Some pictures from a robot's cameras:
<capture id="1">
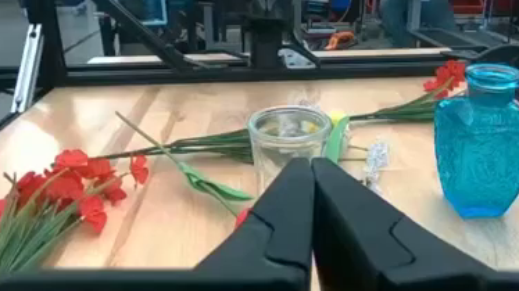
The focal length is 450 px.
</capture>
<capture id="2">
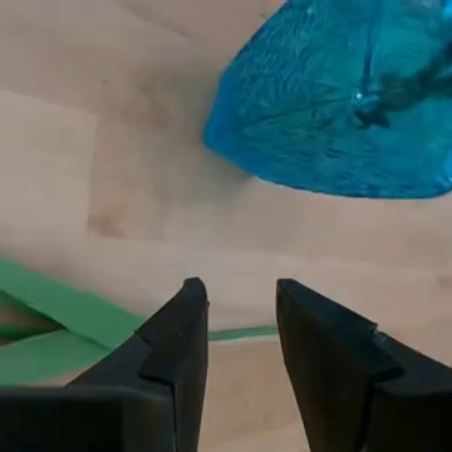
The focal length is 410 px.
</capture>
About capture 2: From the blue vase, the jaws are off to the left as seen in the photo.
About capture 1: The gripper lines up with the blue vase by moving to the right.
